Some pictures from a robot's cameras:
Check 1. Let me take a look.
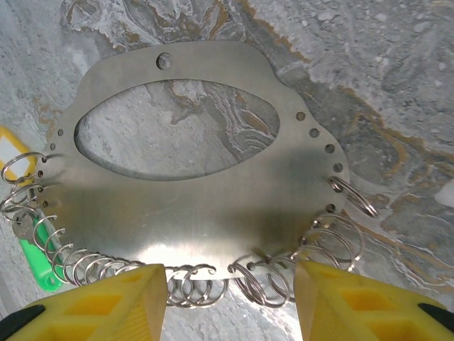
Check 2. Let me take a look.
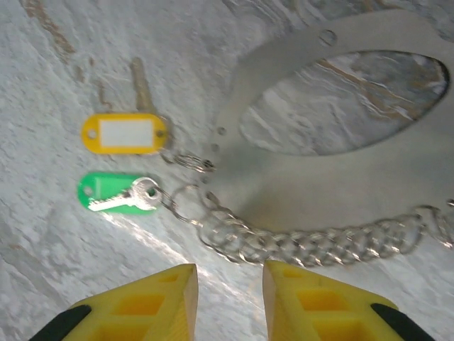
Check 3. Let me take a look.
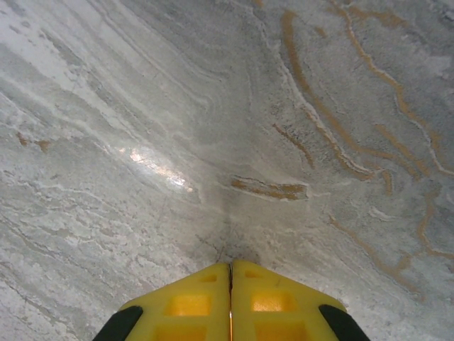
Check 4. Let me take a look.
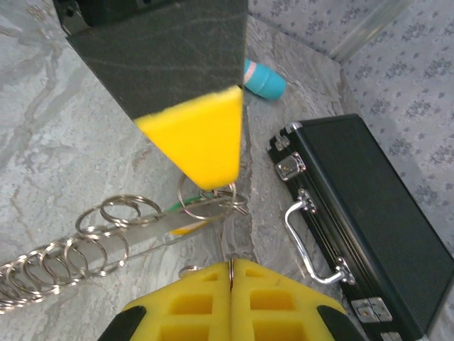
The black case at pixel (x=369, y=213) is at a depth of 356 millimetres.
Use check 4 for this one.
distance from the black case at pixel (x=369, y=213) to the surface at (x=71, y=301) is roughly 339 millimetres
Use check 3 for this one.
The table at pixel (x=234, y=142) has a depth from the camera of 85 millimetres.
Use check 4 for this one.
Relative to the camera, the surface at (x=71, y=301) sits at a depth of 205 millimetres.
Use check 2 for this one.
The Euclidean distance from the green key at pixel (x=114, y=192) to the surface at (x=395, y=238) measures 161 millimetres.
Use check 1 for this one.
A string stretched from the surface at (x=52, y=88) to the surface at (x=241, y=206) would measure 133 millimetres.
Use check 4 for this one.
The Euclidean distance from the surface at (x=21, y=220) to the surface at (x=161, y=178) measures 125 millimetres.
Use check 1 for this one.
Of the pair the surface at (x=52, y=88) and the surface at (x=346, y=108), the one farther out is the surface at (x=52, y=88).
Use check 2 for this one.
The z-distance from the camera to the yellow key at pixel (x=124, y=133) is 154 millimetres.
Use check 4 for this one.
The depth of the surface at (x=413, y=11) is 635 millimetres.
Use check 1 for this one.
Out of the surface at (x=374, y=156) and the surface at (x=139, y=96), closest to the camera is the surface at (x=374, y=156).
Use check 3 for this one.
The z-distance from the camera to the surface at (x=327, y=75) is 75 millimetres.
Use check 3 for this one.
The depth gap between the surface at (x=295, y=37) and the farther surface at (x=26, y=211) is 31 millimetres.
